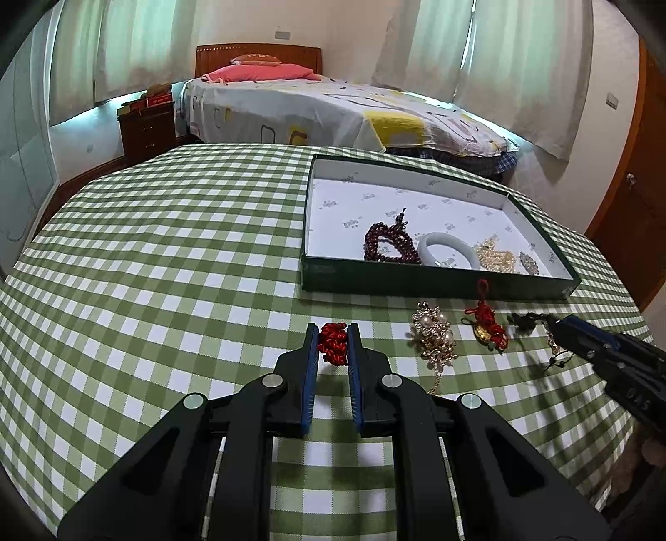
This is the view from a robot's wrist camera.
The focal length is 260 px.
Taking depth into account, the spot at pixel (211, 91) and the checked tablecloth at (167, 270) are 1457 millimeters apart.
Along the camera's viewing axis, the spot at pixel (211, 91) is 1082 millimeters out.
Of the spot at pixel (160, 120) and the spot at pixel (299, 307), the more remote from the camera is the spot at pixel (160, 120).
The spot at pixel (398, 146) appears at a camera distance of 576 millimeters.
